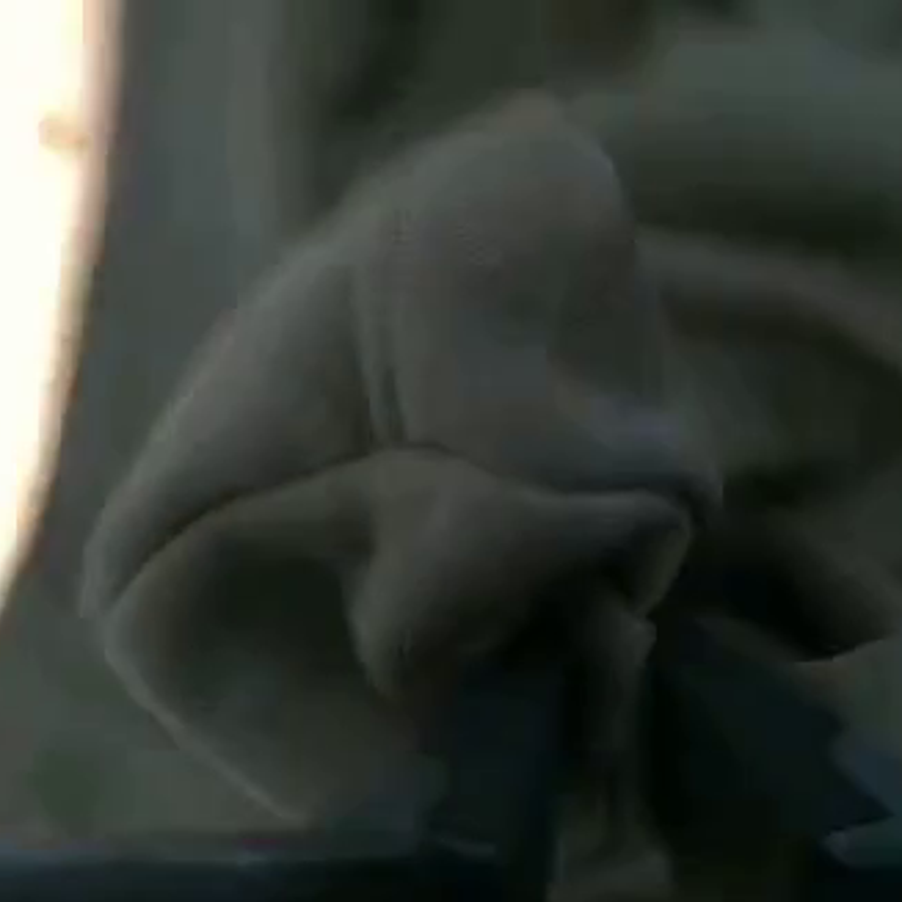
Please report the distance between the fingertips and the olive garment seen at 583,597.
0.019 metres

